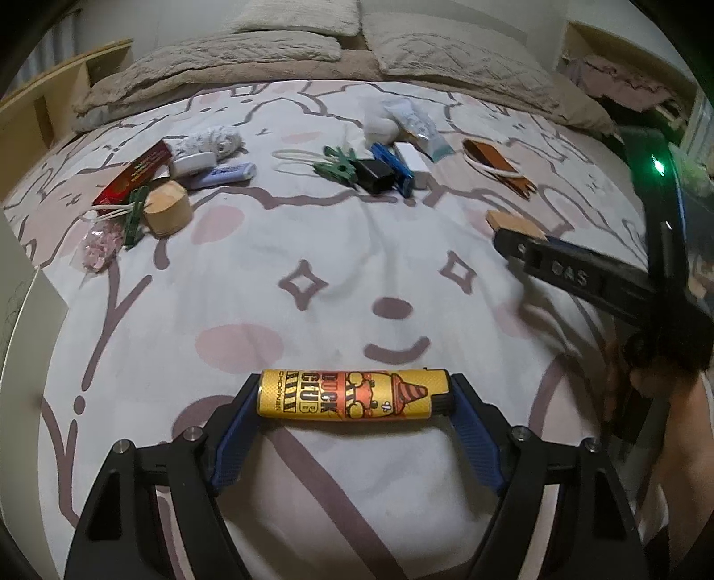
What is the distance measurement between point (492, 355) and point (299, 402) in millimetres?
103

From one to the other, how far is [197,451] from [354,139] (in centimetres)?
31.7

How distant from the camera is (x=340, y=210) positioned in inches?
7.58

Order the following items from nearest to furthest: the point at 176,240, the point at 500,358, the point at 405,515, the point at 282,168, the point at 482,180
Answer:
the point at 405,515 < the point at 500,358 < the point at 176,240 < the point at 282,168 < the point at 482,180

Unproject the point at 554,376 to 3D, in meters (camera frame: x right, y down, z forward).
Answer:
(0.120, 0.042, 0.128)

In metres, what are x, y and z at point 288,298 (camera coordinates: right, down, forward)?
(-0.035, -0.004, 0.147)

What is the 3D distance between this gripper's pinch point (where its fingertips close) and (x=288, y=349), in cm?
3.5

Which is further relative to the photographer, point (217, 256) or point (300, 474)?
point (217, 256)

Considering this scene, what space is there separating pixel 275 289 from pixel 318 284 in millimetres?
25

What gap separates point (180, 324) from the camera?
13.4 cm

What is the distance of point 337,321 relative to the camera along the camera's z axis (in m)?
0.141

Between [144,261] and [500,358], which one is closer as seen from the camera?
[500,358]

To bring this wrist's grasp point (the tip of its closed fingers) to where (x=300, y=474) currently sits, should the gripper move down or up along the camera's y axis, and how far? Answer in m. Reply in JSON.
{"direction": "down", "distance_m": 0.035}

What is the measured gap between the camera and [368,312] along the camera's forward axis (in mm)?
146

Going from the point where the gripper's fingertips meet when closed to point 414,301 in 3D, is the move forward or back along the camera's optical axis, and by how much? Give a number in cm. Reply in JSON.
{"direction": "forward", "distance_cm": 2.2}

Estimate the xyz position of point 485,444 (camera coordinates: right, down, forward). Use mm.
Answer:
(41, 43, 70)

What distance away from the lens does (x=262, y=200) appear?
0.648 ft

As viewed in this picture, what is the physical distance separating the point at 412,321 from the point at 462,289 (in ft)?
0.141

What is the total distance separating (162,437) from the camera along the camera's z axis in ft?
0.320

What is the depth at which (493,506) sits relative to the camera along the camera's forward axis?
8.9 centimetres

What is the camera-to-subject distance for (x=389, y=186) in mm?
218

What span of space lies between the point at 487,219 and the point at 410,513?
219 mm

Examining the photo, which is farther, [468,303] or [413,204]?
[413,204]

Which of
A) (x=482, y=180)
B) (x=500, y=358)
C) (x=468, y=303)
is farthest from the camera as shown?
(x=482, y=180)

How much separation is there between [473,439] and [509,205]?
245 mm

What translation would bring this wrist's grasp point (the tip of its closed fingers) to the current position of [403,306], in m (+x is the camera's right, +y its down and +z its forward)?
(0.027, -0.035, 0.019)

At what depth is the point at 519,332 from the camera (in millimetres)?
144
